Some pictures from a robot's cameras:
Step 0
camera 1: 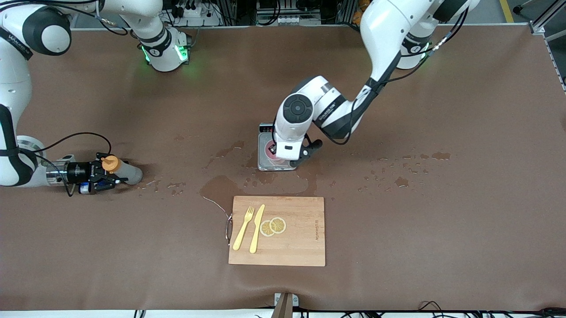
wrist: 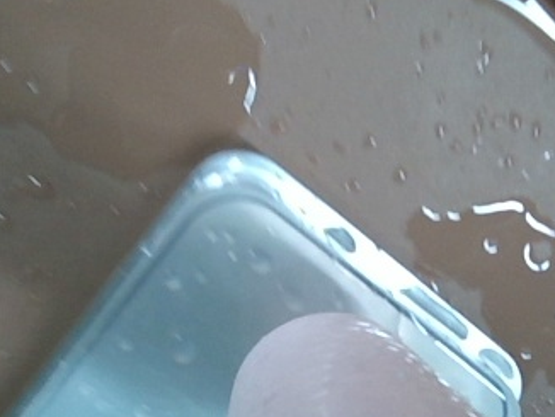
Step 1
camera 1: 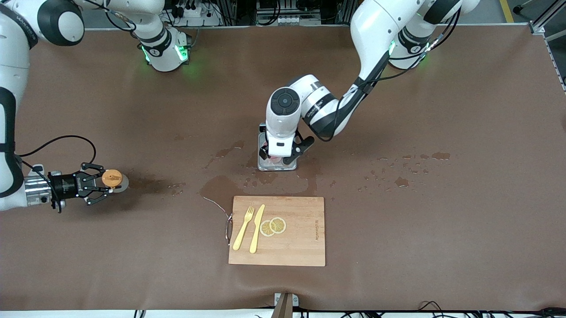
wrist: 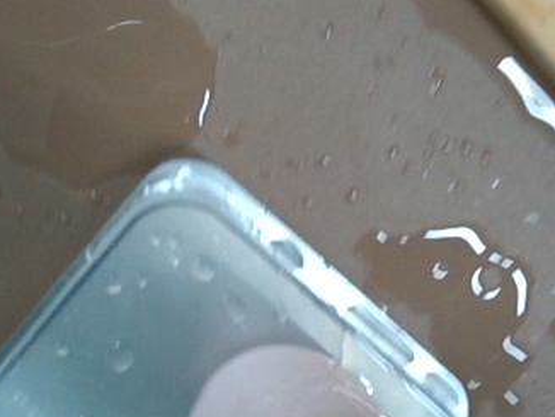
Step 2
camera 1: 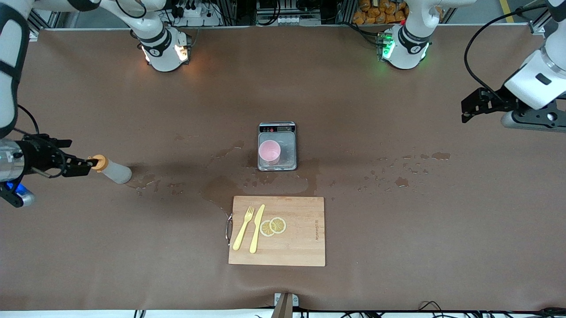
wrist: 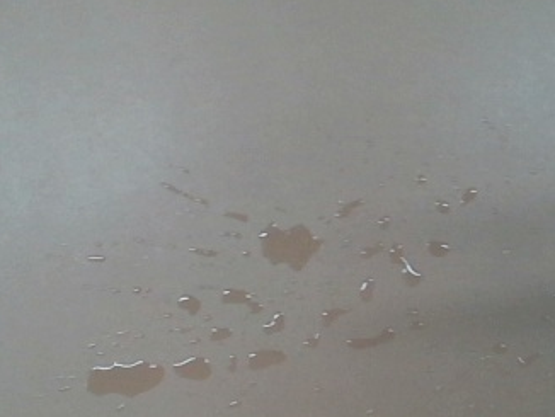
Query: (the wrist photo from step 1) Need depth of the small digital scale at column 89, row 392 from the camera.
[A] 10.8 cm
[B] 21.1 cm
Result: B
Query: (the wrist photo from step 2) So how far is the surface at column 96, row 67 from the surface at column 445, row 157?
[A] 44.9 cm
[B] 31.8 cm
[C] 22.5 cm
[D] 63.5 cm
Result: B
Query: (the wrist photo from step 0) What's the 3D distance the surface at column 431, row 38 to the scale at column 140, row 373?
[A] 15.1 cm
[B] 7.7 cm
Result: A
